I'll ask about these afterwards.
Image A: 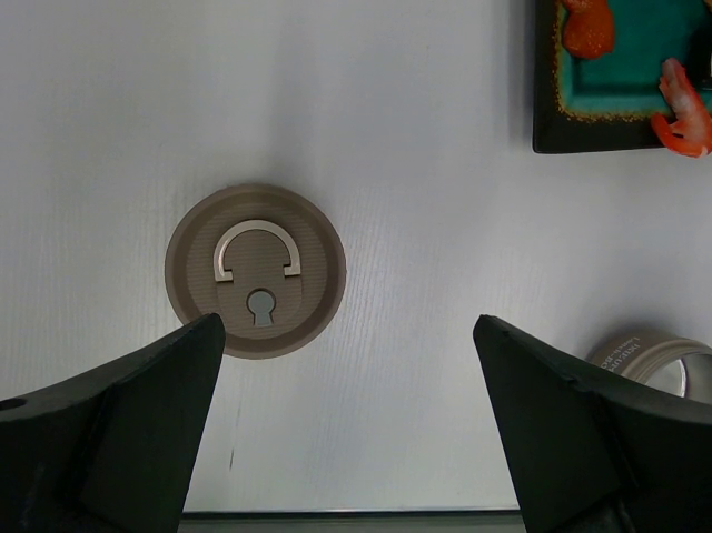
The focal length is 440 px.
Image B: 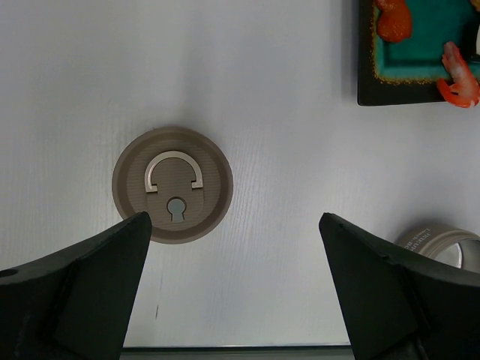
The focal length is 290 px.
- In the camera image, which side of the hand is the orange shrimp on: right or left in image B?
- right
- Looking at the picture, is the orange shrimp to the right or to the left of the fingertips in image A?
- right
